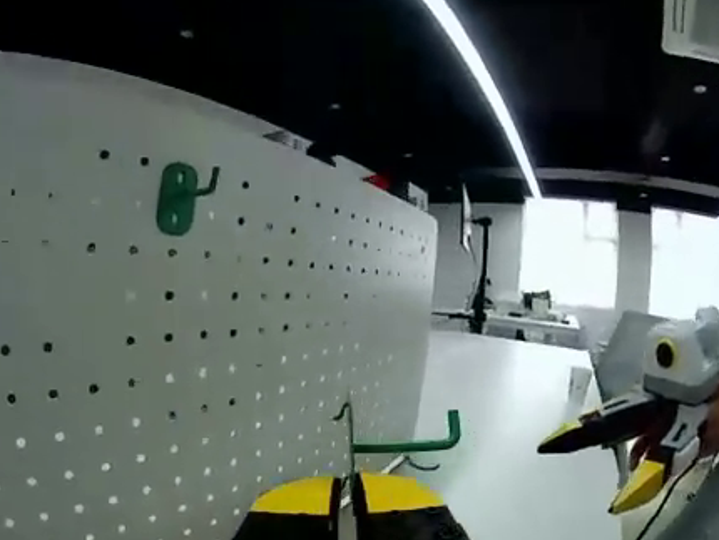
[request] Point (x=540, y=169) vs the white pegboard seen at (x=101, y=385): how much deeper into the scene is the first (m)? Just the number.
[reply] 4.45
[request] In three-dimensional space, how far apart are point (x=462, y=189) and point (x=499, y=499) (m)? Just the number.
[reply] 2.04
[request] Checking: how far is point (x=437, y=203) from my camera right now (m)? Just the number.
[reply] 5.80
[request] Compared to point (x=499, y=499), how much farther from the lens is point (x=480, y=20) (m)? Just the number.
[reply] 1.73
